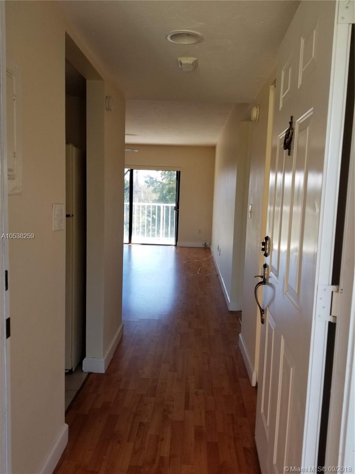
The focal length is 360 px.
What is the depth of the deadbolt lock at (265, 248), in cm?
179.0
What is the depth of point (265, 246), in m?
1.77
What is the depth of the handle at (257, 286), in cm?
181.8
